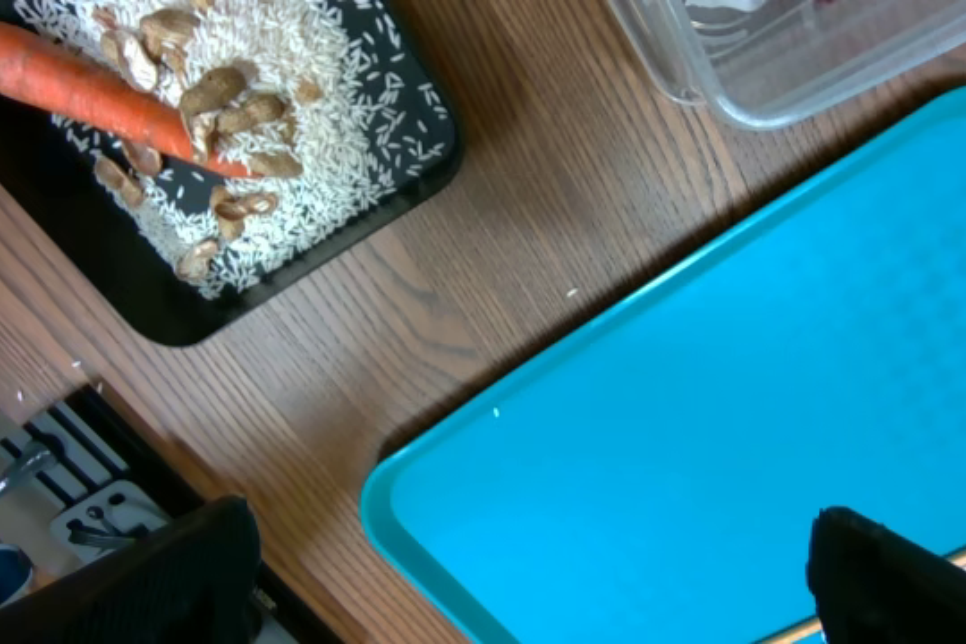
the black tray at pixel (9, 135) approach-axis distance ahead of gripper: 0.213 meters
depth at the carrot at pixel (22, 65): 0.245 meters
the black tray at pixel (9, 135) horizontal offset from tool tip: 0.250 meters to the left
lateral correction for the carrot: left
